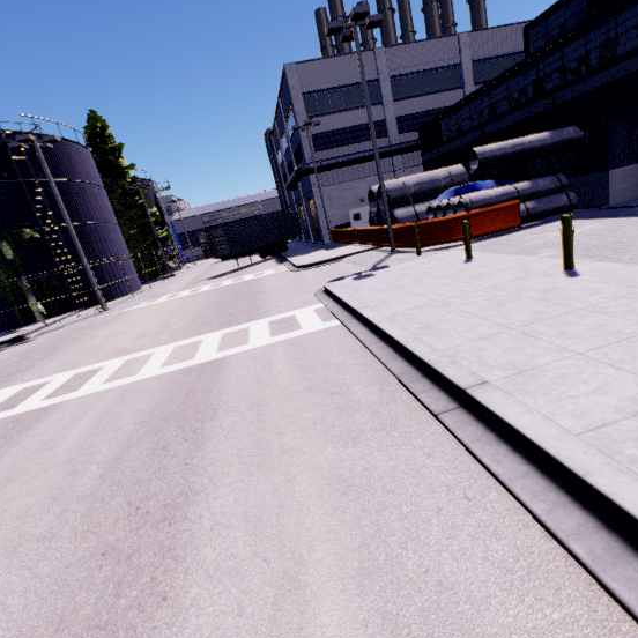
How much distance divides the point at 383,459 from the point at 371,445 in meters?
0.30

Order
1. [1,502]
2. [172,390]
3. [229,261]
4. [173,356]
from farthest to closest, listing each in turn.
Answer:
[229,261], [173,356], [172,390], [1,502]

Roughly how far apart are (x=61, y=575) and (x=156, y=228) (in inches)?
1829

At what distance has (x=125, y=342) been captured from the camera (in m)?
13.3

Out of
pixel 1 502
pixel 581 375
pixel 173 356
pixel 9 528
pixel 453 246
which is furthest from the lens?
pixel 453 246

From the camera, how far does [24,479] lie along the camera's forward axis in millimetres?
5444

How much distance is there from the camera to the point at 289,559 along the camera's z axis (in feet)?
9.89

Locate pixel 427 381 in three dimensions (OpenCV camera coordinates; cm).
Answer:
(154, 90, 519)

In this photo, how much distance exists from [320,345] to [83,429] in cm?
466

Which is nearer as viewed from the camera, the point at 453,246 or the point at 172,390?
the point at 172,390

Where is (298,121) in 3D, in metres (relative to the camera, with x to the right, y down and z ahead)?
(-1.72, -17.09, 32.69)

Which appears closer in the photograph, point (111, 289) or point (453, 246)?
point (453, 246)

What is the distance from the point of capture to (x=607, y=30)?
49.2 feet

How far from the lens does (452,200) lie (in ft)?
61.9

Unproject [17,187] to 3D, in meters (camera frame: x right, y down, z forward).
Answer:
(-19.72, -8.57, 25.14)

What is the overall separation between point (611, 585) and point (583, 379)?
2.34 m

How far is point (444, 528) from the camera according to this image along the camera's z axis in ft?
9.61

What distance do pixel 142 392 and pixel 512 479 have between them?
23.4ft

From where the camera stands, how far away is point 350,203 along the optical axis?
115 feet

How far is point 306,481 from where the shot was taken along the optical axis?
153 inches

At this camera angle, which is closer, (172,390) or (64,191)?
(172,390)

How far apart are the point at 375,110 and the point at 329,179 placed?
23.8 feet

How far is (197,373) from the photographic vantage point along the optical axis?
8.15m
